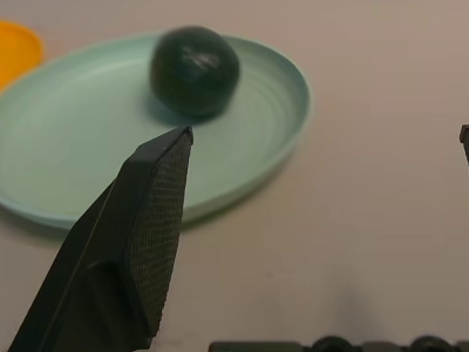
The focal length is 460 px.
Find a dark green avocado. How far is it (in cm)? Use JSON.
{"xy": [195, 67], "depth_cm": 26.1}
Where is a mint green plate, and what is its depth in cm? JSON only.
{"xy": [54, 137], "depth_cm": 28.0}
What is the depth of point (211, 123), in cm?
29.5
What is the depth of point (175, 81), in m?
0.26
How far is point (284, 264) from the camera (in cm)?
21.7
